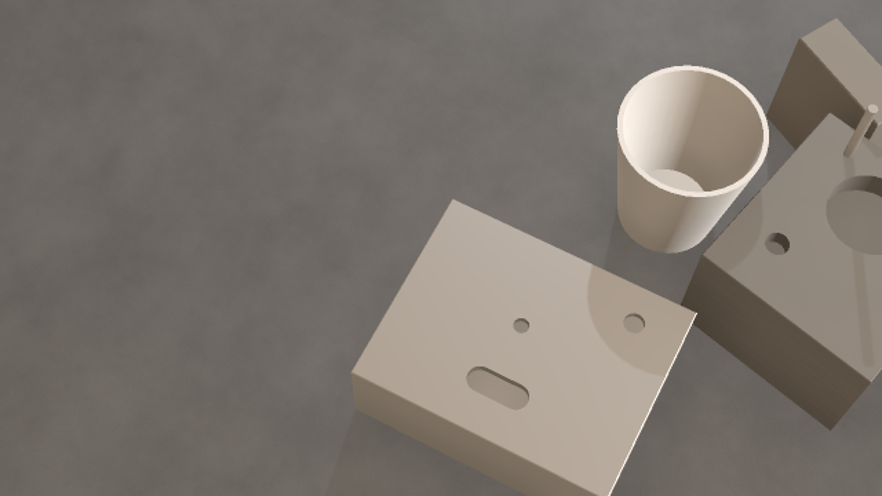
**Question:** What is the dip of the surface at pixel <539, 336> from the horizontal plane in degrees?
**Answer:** ~0 degrees

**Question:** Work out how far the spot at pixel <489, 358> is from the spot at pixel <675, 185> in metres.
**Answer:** ~0.186 meters

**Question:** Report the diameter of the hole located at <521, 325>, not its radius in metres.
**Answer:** ~0.009 meters

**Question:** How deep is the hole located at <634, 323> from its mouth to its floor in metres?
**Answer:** ~0.004 meters

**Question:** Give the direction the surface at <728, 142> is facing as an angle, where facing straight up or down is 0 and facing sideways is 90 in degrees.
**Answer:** ~82 degrees

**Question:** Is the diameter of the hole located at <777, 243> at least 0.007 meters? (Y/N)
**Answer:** Y

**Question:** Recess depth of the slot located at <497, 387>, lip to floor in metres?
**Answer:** ~0.006 meters

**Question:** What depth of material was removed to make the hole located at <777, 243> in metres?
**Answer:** ~0.011 meters

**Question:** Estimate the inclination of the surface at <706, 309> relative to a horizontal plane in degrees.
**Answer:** ~90 degrees

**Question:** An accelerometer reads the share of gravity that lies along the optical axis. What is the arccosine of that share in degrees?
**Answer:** ~26 degrees

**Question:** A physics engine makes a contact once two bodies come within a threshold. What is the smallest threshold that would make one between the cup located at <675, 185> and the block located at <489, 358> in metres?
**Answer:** ~0.044 meters

